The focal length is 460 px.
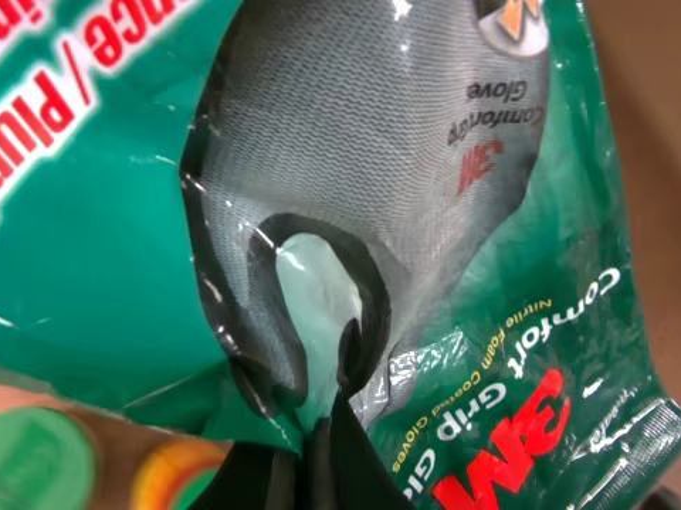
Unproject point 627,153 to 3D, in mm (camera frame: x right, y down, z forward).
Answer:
(390, -138, 654)

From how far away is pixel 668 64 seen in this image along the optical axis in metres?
0.666

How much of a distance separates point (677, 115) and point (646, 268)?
251mm

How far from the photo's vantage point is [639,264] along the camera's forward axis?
575 millimetres

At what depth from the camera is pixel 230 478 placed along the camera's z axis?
0.197ft

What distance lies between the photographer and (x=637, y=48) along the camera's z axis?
2.280 feet

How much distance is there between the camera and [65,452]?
0.707 ft

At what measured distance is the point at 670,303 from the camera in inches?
22.38

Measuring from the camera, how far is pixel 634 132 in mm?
681

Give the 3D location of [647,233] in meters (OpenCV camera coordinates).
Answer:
(0.384, -0.027, 0.604)

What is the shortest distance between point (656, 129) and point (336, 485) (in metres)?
0.807

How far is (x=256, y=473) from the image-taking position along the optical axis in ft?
0.206

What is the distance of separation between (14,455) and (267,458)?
0.695ft

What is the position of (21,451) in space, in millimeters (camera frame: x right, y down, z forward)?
(-154, 95, 208)

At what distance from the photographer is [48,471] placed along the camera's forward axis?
21.0 centimetres
